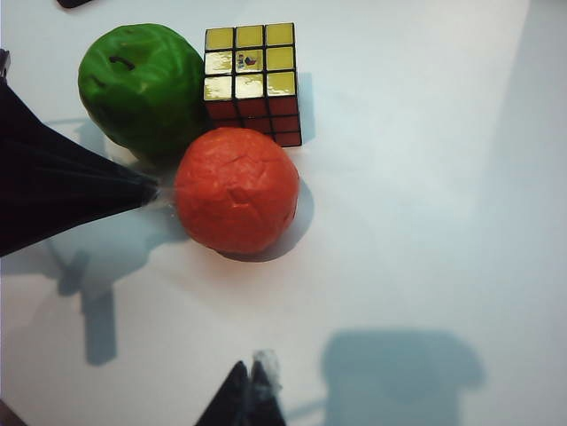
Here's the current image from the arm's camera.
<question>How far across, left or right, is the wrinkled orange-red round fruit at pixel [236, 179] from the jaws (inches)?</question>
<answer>Around 0.8 inches to the left.</answer>
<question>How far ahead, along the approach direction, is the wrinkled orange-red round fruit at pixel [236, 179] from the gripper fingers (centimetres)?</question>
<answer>That'd be 12.0 centimetres.</answer>
